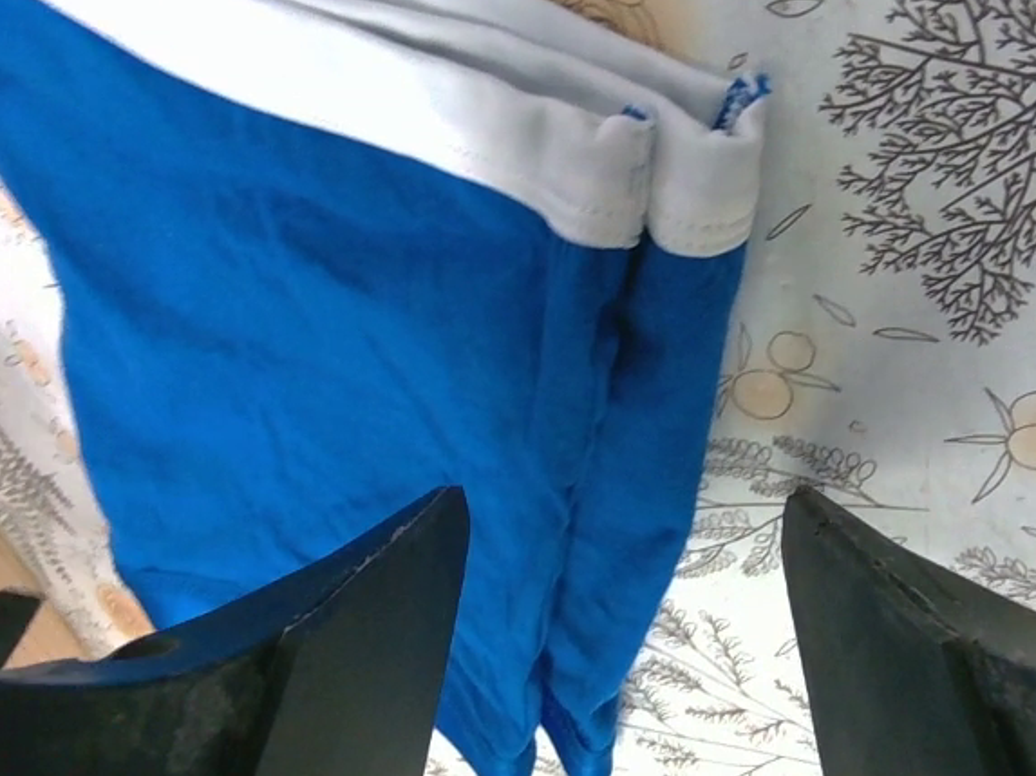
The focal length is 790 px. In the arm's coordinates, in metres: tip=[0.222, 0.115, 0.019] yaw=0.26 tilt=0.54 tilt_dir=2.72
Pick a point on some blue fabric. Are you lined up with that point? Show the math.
Blue fabric: at (344, 337)
Going straight down, the gripper lands at: (632, 487)
Error right in the picture: about -0.067 m
Error up in the picture: about 0.019 m
Picture right, in the arm's axes = (cos(yaw), sin(yaw)) = (cos(0.26), sin(0.26)) = (0.966, 0.257)
Picture up, in the arm's axes = (-sin(yaw), cos(yaw)) = (-0.257, 0.966)
Move = error right * picture right + error up * picture up = -0.067 * (0.966, 0.257) + 0.019 * (-0.257, 0.966) = (-0.070, 0.001) m
Target = tip + move = (0.222, 0.115) + (-0.070, 0.001) = (0.152, 0.116) m
Distance to move = sqrt((-0.070)^2 + 0.001^2) = 0.070 m
Lined up (within 0.02 m)? 0.070 >= 0.02, so no
